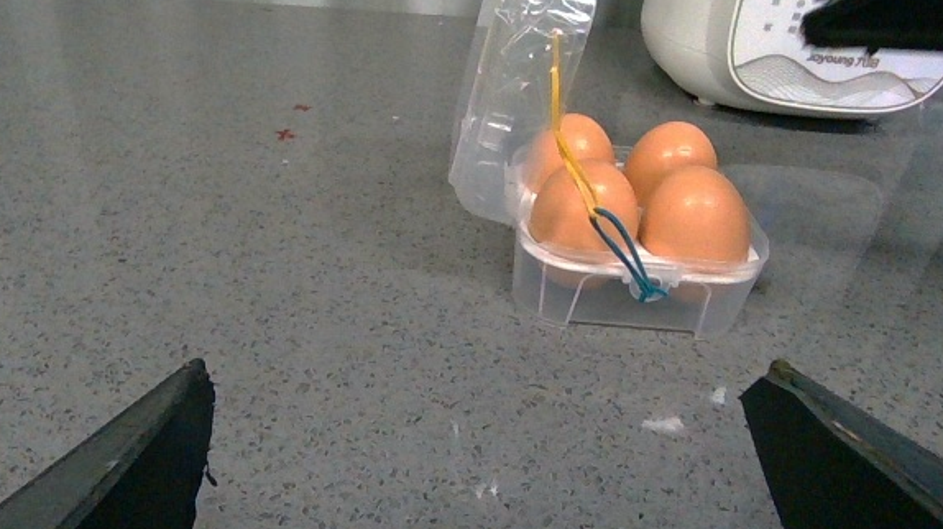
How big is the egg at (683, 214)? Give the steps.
Real size ≈ 3.9 cm
Opposite edges: (643, 214), (748, 214)
Size in the image = 748 - 643 = 105 px
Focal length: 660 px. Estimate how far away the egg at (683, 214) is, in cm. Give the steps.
Depth = focal length * real size / size in the image = 660 * 3.9 / 105 = 24.5 cm
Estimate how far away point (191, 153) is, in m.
0.389
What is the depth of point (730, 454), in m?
0.216
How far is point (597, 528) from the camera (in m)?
0.190
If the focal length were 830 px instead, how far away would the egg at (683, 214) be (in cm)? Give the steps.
Depth = focal length * real size / size in the image = 830 * 3.9 / 105 = 30.8 cm
